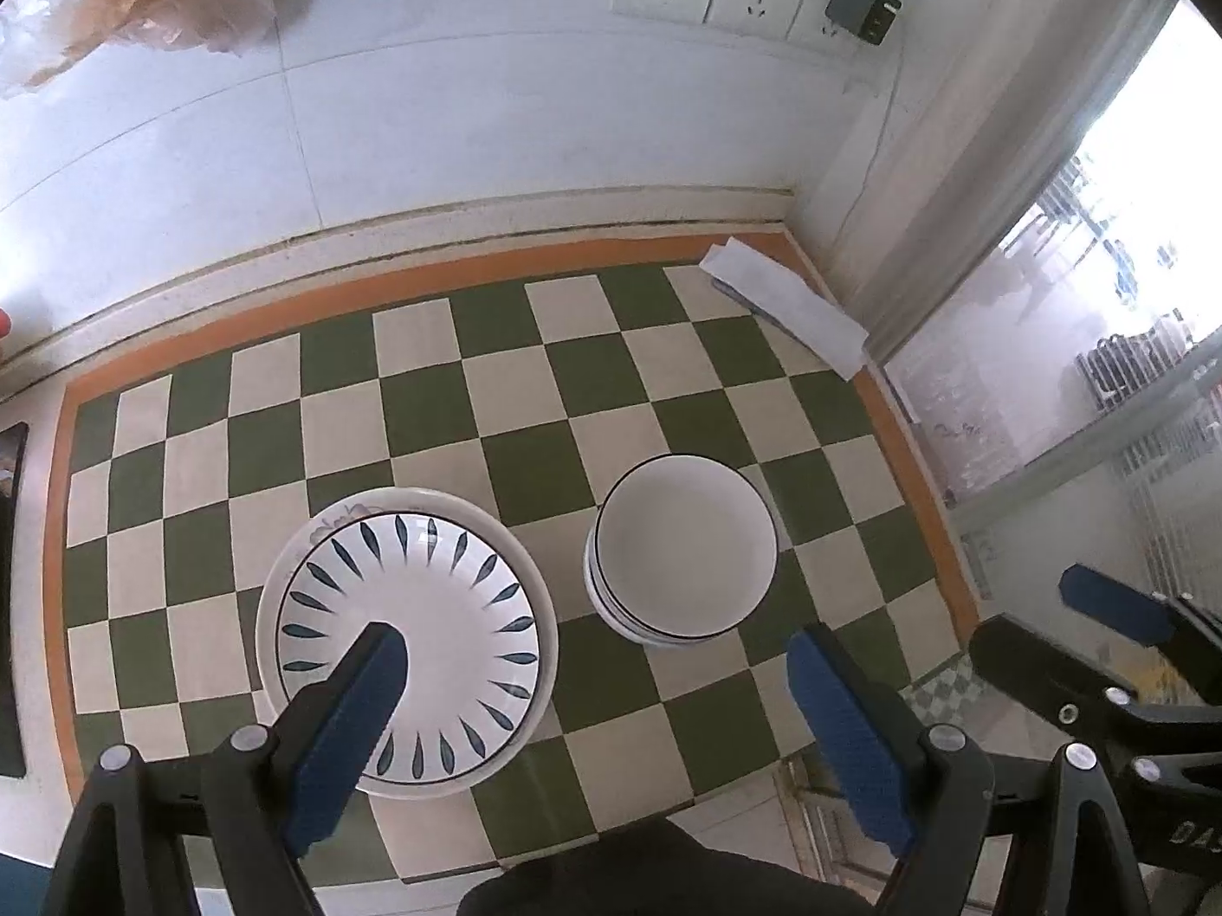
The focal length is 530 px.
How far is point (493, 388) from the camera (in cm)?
44.6
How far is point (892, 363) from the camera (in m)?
0.624
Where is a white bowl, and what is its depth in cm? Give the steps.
Pixel: (684, 541)
Opposite edges: (682, 454), (682, 642)
Size in the image = 642 - 454 = 188 px
Physical size ~ 11.6 cm
Distance = focal length * physical size / size in the image = 530 * 11.6 / 188 = 32.7 cm
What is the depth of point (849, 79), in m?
0.406
